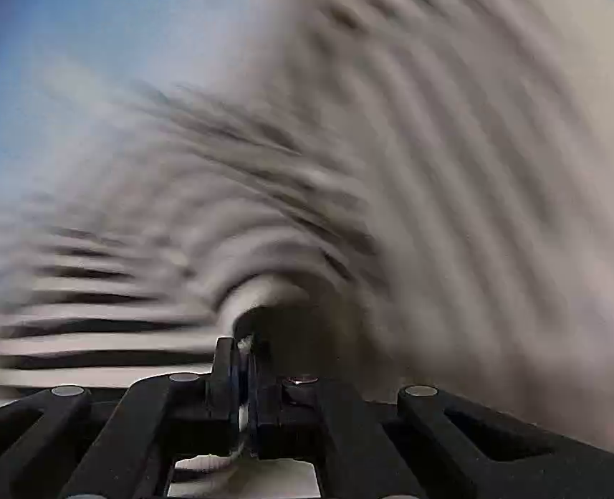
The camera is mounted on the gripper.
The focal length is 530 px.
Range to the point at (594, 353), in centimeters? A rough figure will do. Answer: 16 centimeters.
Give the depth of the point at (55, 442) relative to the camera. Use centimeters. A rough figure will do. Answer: 7 centimeters, roughly.
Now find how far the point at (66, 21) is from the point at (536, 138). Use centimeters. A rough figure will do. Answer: Roughly 47 centimeters in a straight line.
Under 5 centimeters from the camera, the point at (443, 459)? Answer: No
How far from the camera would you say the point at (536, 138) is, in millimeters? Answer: The point at (536, 138) sits about 189 millimeters away.
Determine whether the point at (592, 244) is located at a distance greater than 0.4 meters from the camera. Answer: No
